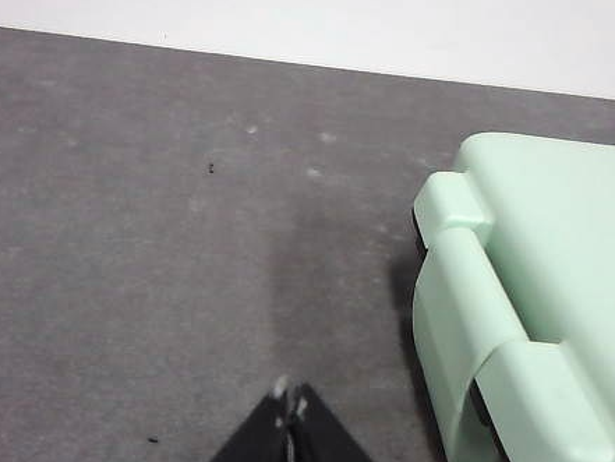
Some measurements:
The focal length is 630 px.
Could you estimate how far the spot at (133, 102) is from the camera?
The depth is 53.6cm.

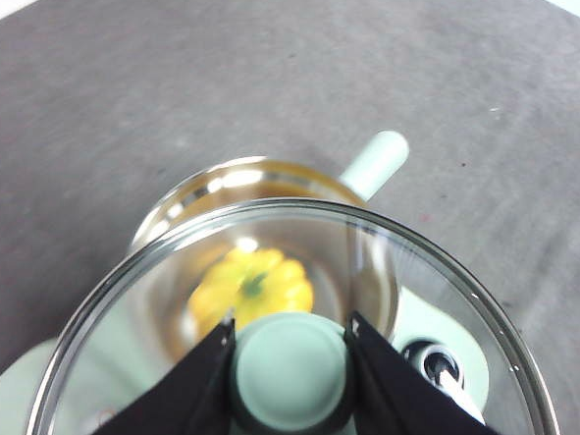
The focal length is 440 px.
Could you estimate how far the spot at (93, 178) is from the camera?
The depth is 43.3cm.

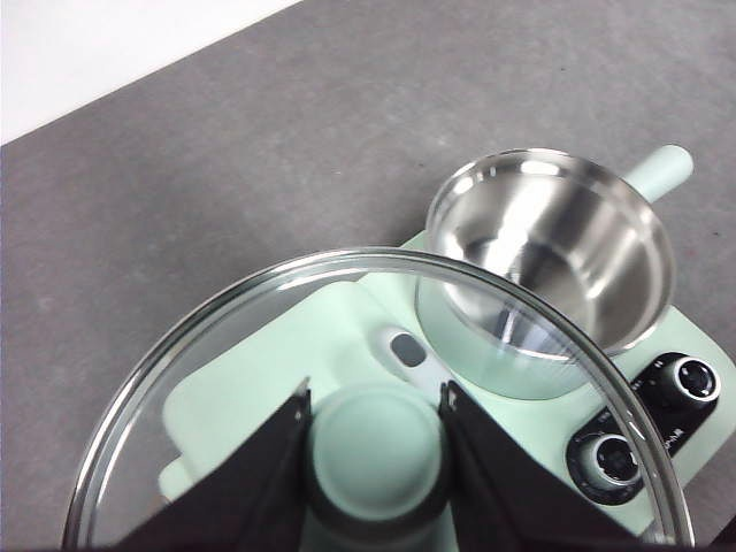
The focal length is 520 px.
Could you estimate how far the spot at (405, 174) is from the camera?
The depth is 53.7cm.

